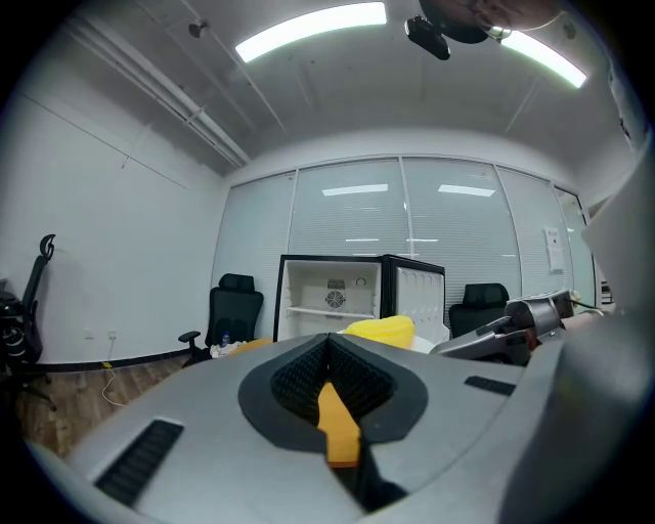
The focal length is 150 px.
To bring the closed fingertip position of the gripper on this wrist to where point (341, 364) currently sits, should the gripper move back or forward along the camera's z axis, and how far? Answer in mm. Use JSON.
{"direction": "back", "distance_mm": 24}

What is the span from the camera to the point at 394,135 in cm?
132.6

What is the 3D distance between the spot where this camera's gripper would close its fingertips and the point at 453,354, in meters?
0.124

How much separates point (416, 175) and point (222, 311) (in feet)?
7.008

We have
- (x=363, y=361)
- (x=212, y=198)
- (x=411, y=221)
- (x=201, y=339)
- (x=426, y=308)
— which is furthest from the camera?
(x=212, y=198)

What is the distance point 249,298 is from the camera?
50.40 inches

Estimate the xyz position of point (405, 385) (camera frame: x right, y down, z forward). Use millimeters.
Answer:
(31, 50, 47)

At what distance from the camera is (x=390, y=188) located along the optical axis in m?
1.239

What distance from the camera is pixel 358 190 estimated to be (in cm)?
131.8

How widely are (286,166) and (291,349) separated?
198.6 cm

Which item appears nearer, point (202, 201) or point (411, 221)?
point (411, 221)

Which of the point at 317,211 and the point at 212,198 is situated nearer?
the point at 317,211

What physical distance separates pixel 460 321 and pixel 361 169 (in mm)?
1511

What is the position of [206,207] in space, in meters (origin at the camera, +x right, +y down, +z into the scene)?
(-1.586, -0.694, 1.660)

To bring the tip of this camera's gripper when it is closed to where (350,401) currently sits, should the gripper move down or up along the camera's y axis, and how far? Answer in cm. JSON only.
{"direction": "down", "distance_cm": 3.6}

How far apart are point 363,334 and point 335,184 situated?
1475 mm

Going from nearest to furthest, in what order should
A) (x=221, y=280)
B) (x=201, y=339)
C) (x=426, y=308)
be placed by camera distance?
1. (x=426, y=308)
2. (x=221, y=280)
3. (x=201, y=339)

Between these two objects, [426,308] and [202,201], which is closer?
[426,308]

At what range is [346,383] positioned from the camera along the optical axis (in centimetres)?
8.1

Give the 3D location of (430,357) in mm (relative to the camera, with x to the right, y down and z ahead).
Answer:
(53, 51, 63)

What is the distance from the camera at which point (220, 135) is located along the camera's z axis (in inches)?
51.38

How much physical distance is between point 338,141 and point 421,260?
1534 millimetres

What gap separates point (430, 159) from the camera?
1.181 m

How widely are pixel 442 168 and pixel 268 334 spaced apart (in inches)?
89.21

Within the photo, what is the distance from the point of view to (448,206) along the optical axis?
3.510 ft

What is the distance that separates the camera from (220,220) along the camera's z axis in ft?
5.799

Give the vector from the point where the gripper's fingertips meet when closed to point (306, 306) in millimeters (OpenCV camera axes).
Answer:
(-111, 177, 630)
